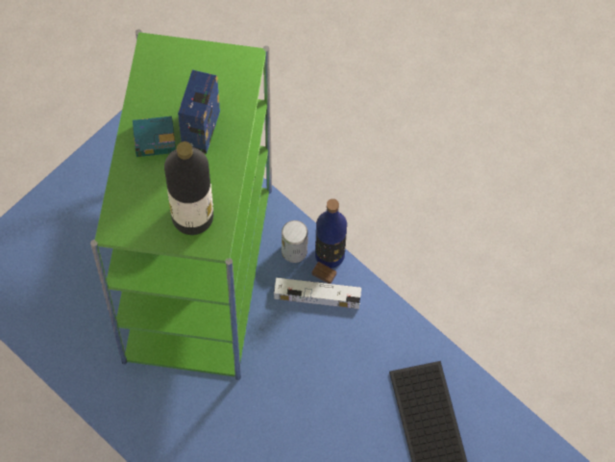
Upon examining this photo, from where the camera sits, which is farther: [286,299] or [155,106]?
[286,299]

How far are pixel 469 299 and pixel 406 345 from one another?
1.073m

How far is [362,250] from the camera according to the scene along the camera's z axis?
5343 millimetres

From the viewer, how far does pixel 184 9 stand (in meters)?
5.693

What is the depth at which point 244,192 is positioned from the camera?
3863 mm

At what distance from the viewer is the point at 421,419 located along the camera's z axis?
414.7cm

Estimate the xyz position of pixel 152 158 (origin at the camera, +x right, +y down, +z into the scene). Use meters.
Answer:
(-0.329, -0.154, 3.632)

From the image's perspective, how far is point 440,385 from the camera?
4181 mm

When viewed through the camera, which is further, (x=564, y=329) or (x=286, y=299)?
(x=564, y=329)

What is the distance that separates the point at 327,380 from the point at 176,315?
443mm

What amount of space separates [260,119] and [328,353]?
0.647 m

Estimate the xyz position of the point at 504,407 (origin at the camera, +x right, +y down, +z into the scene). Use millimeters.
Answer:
(481, 430, 4176)

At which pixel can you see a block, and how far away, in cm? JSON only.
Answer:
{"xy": [324, 272], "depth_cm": 429.6}

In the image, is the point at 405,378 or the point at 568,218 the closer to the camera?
the point at 405,378

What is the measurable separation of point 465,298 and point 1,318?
5.296ft

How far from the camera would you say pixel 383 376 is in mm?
4205

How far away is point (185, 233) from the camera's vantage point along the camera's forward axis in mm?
3557

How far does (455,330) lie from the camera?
5238mm
